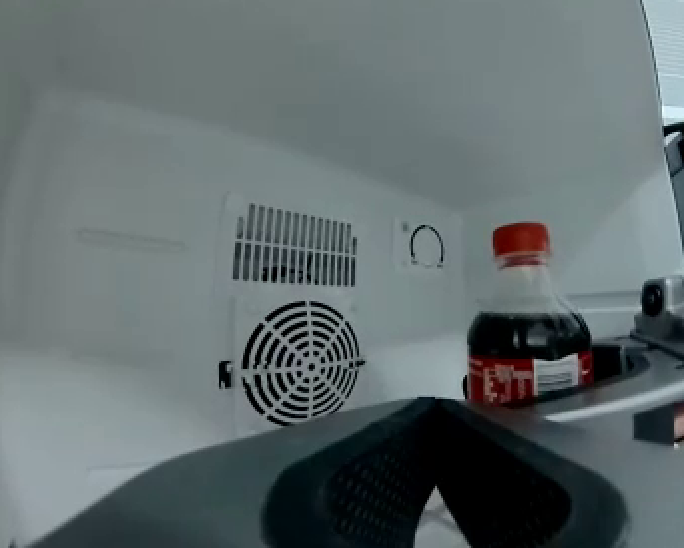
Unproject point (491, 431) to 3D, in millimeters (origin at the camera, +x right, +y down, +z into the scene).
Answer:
(41, 47, 74)

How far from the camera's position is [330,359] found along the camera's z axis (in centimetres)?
19.9

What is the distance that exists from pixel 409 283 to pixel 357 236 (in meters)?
0.064

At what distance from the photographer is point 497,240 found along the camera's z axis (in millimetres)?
130

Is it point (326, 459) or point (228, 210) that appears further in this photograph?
point (228, 210)

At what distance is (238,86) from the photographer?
14.1 cm

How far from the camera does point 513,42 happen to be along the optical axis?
0.090 meters

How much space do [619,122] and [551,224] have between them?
0.112m

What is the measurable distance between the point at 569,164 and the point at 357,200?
166mm

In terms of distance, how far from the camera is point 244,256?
0.605 ft

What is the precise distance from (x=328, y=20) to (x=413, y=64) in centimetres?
4.3

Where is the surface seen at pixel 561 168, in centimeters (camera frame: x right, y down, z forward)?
(16.1, -8.2, 17.7)

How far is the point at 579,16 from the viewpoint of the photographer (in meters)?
0.067

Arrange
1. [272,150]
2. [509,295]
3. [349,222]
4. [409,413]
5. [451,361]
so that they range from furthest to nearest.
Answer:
[451,361] → [349,222] → [272,150] → [509,295] → [409,413]

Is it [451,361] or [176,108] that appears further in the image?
[451,361]

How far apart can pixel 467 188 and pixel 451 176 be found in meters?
0.029

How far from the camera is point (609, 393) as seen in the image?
0.076 metres

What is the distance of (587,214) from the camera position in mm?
186

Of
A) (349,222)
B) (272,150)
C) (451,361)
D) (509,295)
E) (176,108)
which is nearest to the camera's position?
(509,295)

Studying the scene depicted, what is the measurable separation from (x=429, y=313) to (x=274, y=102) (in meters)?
0.207

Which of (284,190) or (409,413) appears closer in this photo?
(409,413)

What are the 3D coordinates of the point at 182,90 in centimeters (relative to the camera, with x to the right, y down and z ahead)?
(-8.7, -9.1, 14.2)

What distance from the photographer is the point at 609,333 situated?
0.168 metres
